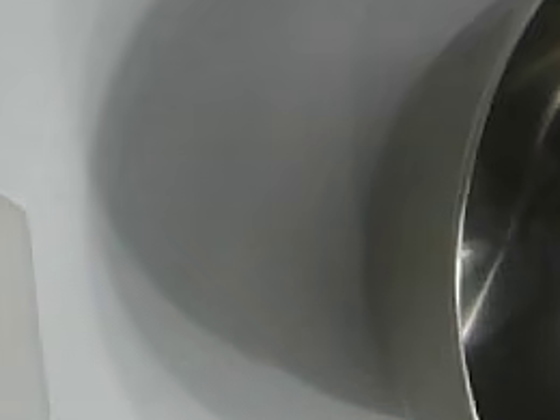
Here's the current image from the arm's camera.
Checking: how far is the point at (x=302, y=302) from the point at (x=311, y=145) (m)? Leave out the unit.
0.056

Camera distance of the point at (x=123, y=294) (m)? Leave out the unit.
0.361

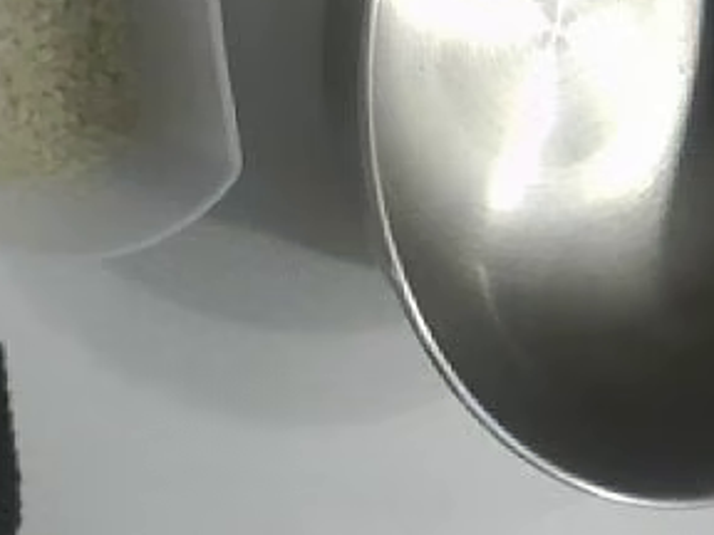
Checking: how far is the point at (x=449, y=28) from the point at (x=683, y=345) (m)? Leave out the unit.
0.113

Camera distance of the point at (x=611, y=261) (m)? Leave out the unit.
0.387

